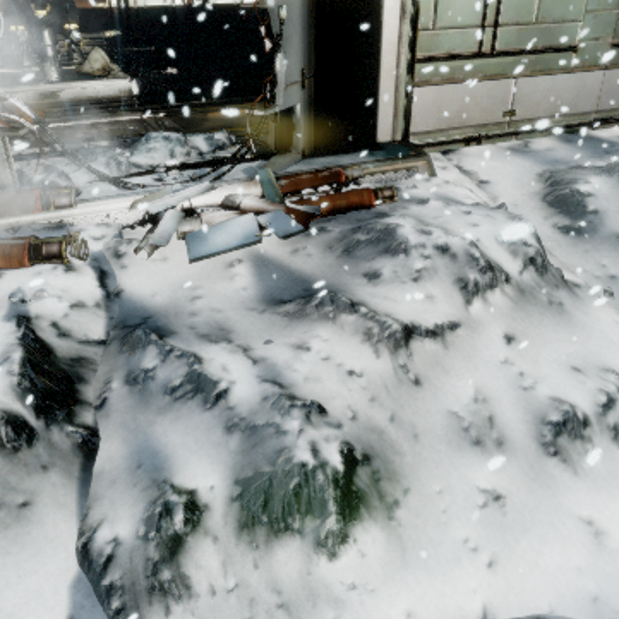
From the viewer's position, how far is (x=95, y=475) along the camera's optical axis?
4041 millimetres

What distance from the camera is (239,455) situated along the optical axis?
12.6 feet

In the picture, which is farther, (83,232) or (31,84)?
(31,84)

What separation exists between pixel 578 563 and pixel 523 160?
5.81m

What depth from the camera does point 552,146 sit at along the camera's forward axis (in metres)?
8.56

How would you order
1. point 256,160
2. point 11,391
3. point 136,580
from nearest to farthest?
point 136,580
point 11,391
point 256,160

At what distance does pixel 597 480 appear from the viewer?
173 inches

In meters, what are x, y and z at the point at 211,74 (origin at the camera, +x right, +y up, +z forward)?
(-2.38, 5.73, 12.57)

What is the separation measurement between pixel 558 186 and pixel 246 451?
5.72m

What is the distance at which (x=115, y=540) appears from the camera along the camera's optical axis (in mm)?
3614

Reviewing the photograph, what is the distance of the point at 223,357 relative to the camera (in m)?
4.41

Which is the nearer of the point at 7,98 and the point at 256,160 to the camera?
the point at 7,98

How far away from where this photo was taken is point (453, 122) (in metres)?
8.12

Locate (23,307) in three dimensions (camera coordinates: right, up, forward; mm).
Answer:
(-2485, 43, 4799)

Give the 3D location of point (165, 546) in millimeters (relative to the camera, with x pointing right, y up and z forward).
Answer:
(-870, -1385, 3581)

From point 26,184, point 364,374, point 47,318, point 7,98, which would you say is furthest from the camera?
point 26,184

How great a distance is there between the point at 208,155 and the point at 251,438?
4922mm

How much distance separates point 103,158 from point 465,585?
20.1 feet

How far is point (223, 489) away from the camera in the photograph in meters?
3.76

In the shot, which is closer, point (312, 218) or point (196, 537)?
point (196, 537)

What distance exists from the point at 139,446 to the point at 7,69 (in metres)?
12.5

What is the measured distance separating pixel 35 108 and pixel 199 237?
25.4 feet

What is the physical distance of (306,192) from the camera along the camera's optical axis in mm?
7107
